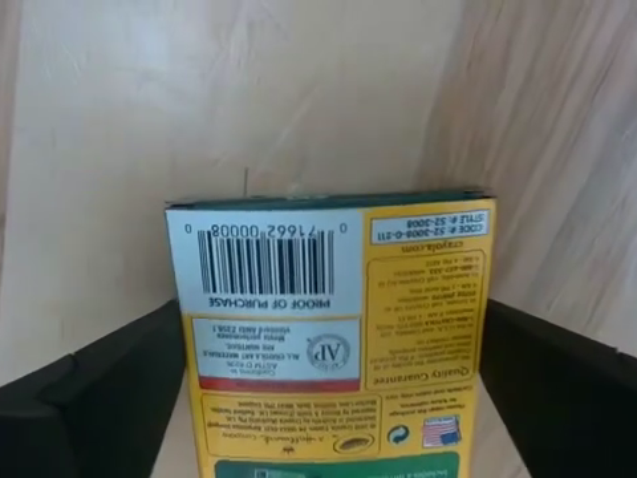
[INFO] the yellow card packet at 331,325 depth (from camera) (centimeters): 8.9
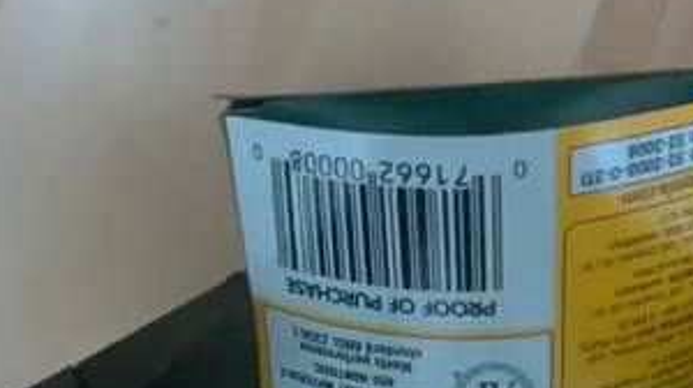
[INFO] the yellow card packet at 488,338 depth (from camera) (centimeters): 8.4
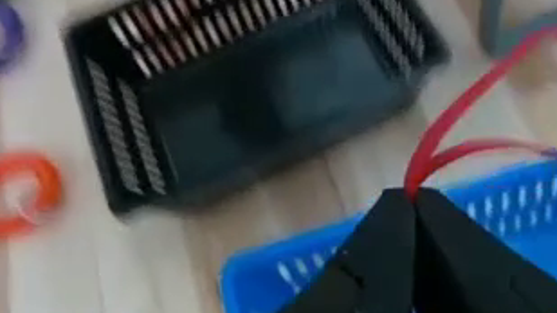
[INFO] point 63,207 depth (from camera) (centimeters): 31.7
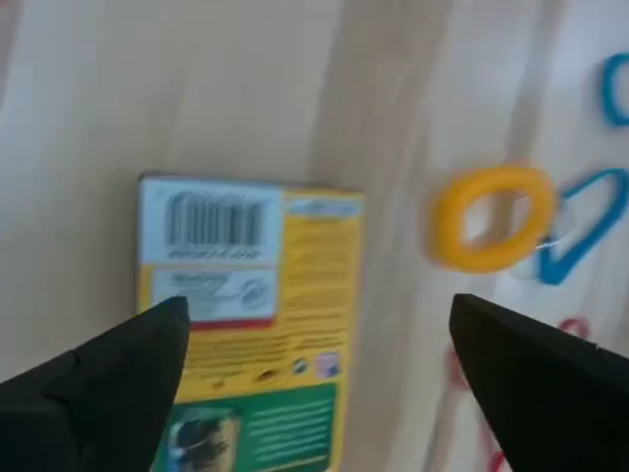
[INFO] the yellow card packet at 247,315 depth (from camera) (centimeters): 12.7
